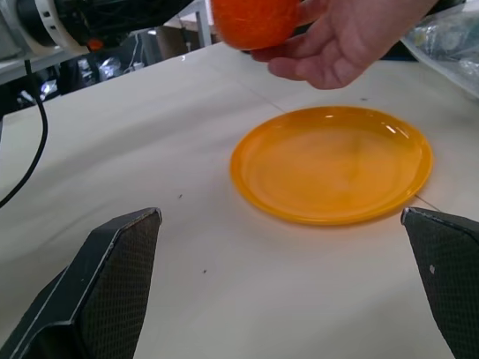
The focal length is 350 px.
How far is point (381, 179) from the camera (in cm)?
33.1
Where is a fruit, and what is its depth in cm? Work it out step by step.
Location: (254, 19)
Endpoints: (214, 19), (297, 19)
Size in pixels = 297 - 214 = 83 px
Physical size: about 6.2 cm
Depth = focal length * physical size / size in pixels = 350 * 6.2 / 83 = 26.1 cm
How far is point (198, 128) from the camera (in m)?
0.490
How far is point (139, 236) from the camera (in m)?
0.085
